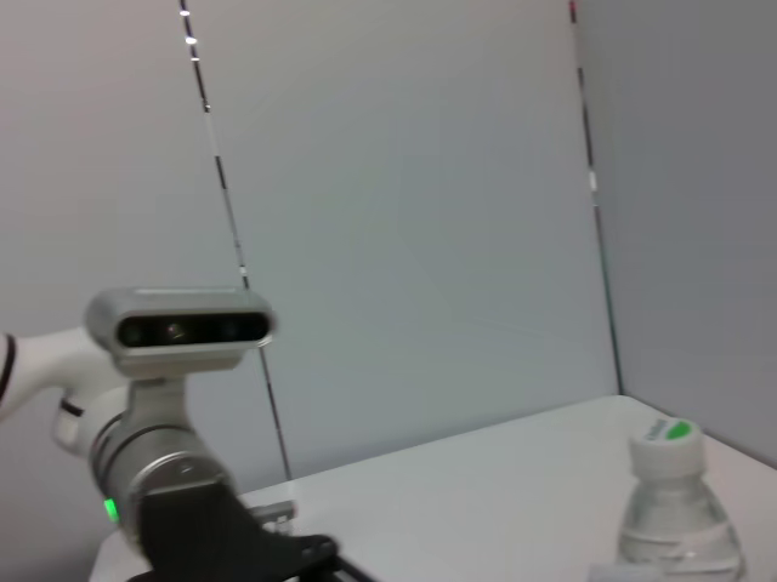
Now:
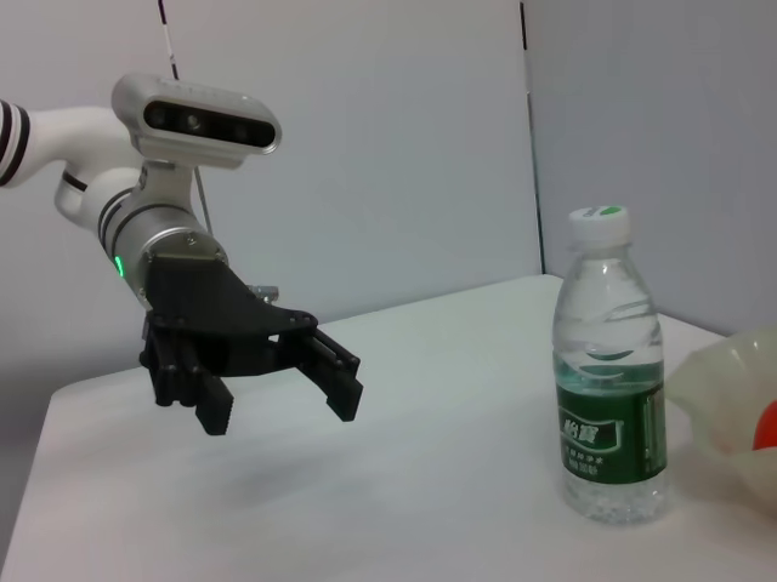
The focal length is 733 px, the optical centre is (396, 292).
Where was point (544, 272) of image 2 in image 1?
[621, 392]
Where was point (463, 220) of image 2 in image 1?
[528, 339]
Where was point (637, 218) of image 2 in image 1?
[722, 352]
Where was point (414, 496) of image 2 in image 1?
out of view
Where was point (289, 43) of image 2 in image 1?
[342, 171]
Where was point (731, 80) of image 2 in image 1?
out of view
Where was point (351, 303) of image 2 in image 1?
[410, 431]
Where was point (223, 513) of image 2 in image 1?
out of view
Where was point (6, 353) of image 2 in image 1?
[60, 492]
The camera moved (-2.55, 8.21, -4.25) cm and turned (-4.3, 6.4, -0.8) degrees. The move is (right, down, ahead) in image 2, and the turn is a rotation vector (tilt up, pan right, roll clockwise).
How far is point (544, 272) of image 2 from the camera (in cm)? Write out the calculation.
Match in image 1: (621, 392)
Lens distortion: small
With the camera's turn undone = (621, 392) rotated by (4.3, -6.4, 0.8) degrees = (532, 337)
Parallax in y = 337 − 272 = 65 px
Pixels from centre = 337 − 292 = 45 px
Depth = (focal length × move down − pixels from centre × move ahead) / parallax = (733 × 8.21 − 45 × (-4.25)) / 65 = (6017.93 − (-191.25)) / 65 = 6209.18 / 65 = 95.5 cm
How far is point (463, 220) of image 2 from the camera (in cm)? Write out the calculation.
Match in image 1: (528, 339)
Lens distortion: small
With the camera's turn undone = (528, 339) rotated by (4.3, -6.4, 0.8) degrees = (444, 285)
Parallax in y = 285 − 220 = 65 px
Pixels from centre = 285 − 292 = -7 px
Depth = (focal length × move down − pixels from centre × move ahead) / parallax = (733 × 8.21 − (-7) × (-4.25)) / 65 = (6017.93 − 29.75) / 65 = 5988.18 / 65 = 92.1 cm
